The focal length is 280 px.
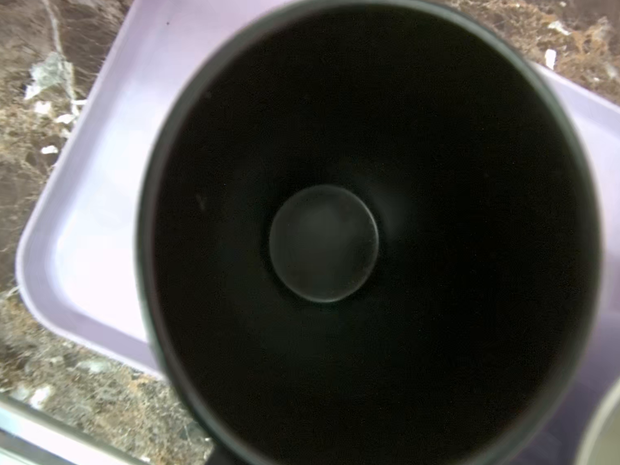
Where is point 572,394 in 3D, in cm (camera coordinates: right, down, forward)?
(7.4, 4.3, 7.7)

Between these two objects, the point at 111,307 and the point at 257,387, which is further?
the point at 111,307

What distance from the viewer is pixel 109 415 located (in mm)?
145

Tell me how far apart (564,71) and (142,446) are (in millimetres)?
316

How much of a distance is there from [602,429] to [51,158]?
24.1 centimetres

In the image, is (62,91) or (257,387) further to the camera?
(62,91)

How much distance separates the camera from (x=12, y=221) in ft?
0.475

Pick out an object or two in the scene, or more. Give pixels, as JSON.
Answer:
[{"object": "black cup", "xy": [323, 242]}]

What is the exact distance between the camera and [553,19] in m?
0.171

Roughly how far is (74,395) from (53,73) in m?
0.161

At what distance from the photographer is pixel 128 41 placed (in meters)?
0.140

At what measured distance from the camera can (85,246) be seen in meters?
0.144

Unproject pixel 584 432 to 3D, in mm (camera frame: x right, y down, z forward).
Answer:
(70, 48, 70)

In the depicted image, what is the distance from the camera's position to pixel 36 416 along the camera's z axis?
0.466 ft

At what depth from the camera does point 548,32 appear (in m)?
0.170

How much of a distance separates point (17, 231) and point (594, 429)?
242 millimetres

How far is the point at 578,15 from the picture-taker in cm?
17.2
